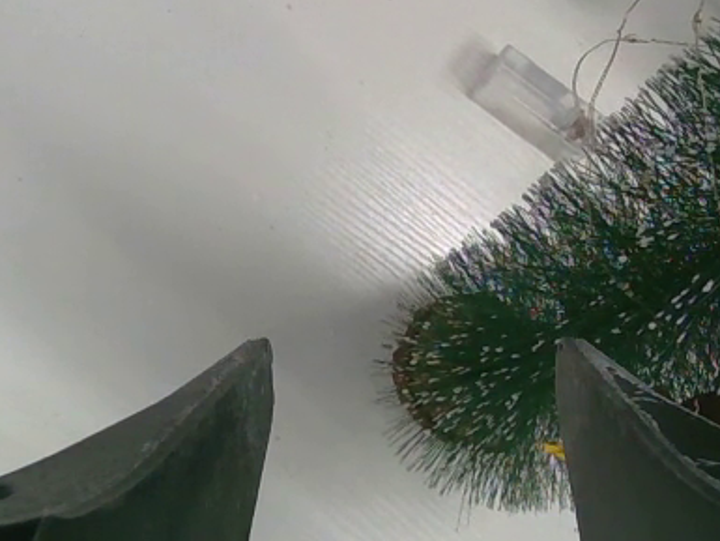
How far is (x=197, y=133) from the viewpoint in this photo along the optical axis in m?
0.394

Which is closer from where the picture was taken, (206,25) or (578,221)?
(578,221)

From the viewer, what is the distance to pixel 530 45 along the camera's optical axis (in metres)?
0.447

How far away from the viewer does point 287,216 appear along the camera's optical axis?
0.399 meters

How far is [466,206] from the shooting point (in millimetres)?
422

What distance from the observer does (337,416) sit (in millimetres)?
389

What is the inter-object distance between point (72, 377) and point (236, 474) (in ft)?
0.884

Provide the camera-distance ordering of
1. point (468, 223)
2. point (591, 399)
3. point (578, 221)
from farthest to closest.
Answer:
point (468, 223) > point (578, 221) > point (591, 399)

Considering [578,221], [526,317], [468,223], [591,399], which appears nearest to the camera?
[591,399]

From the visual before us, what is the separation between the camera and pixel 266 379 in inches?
5.74

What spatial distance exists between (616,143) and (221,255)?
24.9 centimetres

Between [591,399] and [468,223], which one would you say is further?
[468,223]

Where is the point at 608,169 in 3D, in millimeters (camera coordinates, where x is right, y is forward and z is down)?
(65, 186, -26)

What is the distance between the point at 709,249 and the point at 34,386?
31.4 centimetres

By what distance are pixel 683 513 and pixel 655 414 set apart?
0.90 inches

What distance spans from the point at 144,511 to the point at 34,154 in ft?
1.092

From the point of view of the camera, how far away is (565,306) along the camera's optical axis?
0.206 meters

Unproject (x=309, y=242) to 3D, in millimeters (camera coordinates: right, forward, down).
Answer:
(-27, 399, -15)

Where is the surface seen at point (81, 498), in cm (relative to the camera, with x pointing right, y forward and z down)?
(-2.8, 7.5, 2.3)

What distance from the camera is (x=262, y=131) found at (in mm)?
402

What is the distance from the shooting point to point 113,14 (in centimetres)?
39.4

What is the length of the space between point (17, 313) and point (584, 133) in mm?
326
